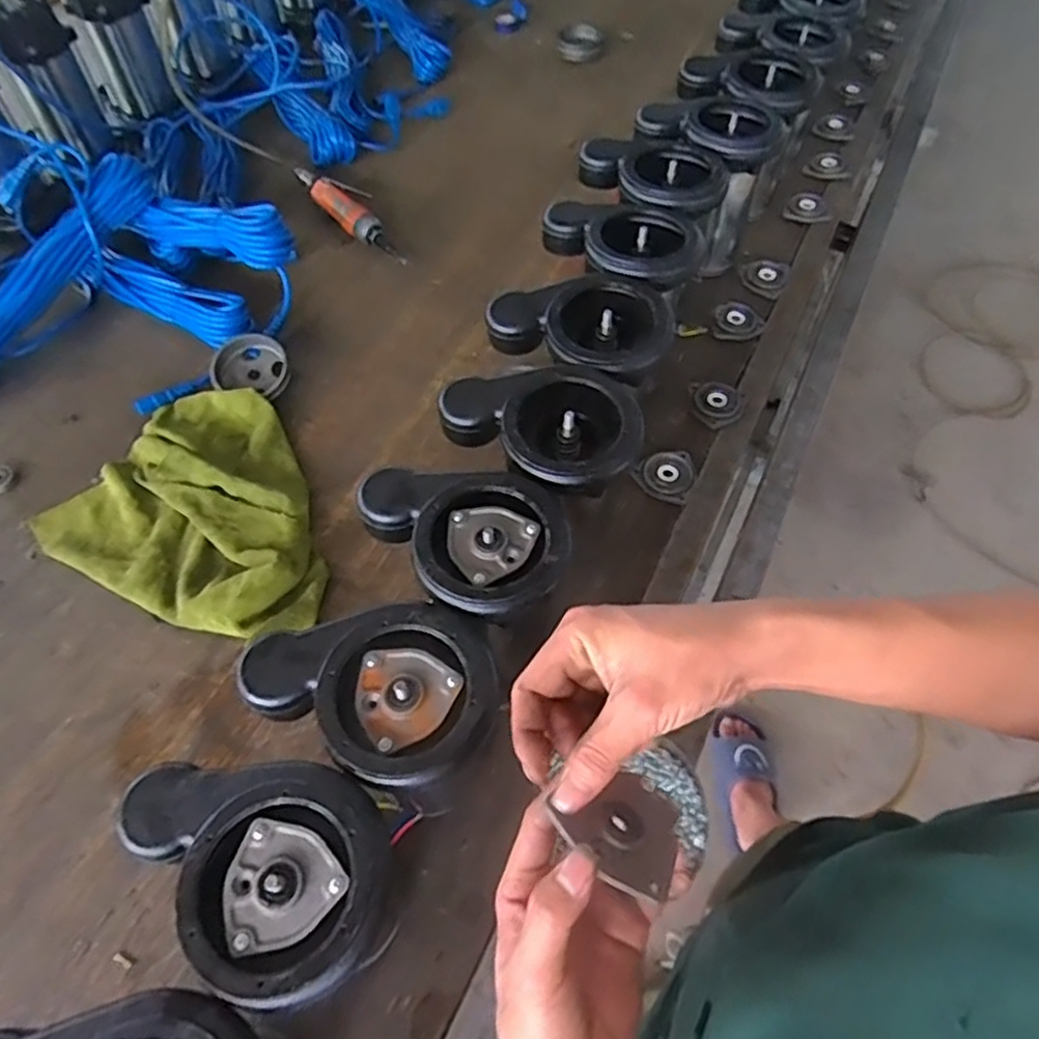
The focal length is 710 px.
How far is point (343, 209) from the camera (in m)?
0.993
